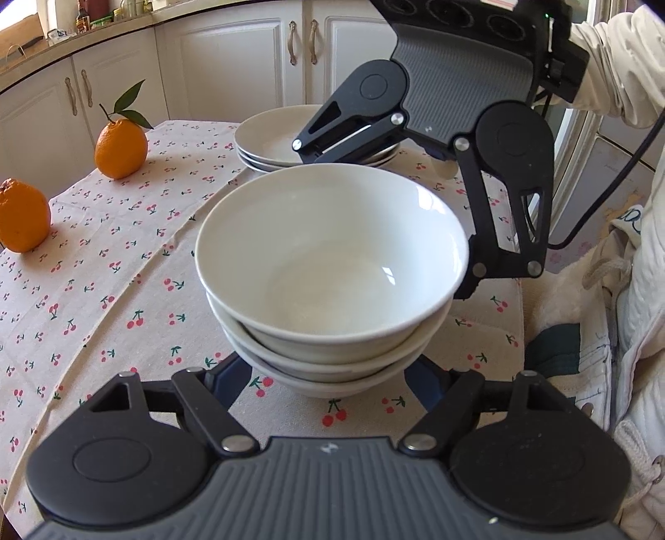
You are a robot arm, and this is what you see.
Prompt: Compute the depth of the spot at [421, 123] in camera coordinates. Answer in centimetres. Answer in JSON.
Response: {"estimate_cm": 14.5}

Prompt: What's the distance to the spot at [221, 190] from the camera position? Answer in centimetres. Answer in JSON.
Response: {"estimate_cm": 30.0}

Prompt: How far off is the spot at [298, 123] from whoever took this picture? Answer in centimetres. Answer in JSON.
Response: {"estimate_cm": 37.4}

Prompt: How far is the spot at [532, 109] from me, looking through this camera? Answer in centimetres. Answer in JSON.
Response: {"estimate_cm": 11.1}

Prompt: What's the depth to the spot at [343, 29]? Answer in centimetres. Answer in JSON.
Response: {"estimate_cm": 64.8}

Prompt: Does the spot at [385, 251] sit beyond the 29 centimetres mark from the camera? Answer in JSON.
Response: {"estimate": false}

